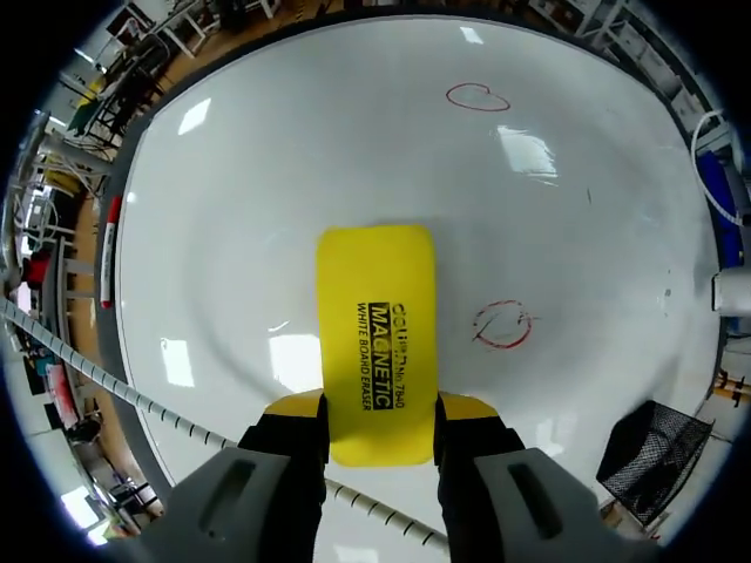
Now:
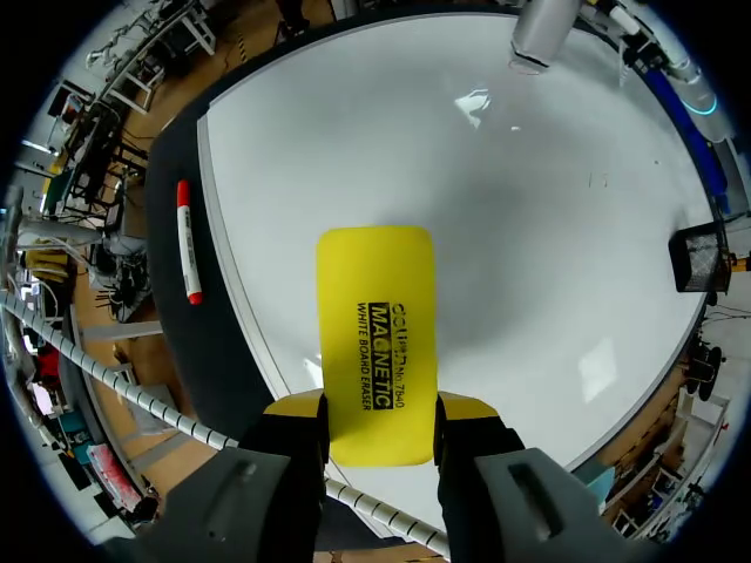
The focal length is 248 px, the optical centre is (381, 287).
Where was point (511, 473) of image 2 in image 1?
on the gripper
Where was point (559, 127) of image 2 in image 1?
[471, 215]
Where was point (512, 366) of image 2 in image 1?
hidden
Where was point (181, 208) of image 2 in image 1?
[109, 224]
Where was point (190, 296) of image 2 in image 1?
[102, 302]
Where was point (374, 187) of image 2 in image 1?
[181, 272]
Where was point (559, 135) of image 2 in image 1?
[459, 232]
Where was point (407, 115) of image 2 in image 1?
[234, 184]
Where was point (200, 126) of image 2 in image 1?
[141, 140]
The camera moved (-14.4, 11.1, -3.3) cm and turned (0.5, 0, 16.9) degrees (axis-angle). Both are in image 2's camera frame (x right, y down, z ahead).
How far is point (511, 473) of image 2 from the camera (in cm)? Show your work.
In image 1: it moves with the camera, so can't triangulate
Depth ≈ 4.5 cm
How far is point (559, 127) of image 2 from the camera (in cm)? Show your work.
In image 1: (471, 215)
Lens distortion: too large to triangulate
Depth ≈ 16.2 cm
